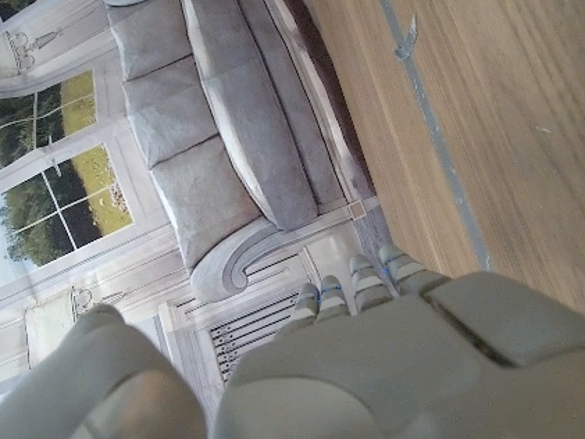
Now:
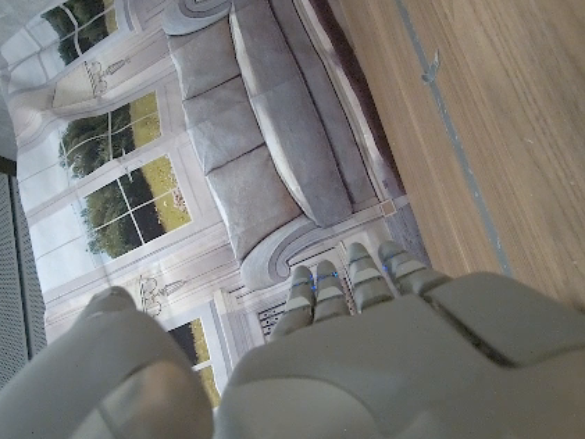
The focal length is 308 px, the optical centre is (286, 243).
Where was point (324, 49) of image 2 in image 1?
[287, 28]
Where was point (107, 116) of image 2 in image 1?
[33, 97]
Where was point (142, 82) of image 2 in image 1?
[77, 59]
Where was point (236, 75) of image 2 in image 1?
[187, 55]
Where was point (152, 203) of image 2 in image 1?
[85, 201]
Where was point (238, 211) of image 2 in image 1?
[188, 212]
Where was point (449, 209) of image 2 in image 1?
[425, 215]
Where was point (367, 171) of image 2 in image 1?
[334, 168]
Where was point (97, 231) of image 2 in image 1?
[19, 234]
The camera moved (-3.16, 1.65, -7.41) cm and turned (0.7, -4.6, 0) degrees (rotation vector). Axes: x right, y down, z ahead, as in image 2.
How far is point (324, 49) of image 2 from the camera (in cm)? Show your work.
In image 1: (287, 28)
Lens distortion: small, but non-square pixels can throw off triangulation
Depth ≈ 66.2 cm
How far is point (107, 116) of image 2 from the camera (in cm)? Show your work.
In image 1: (33, 97)
Lens distortion: small, but non-square pixels can throw off triangulation
Depth ≈ 75.3 cm
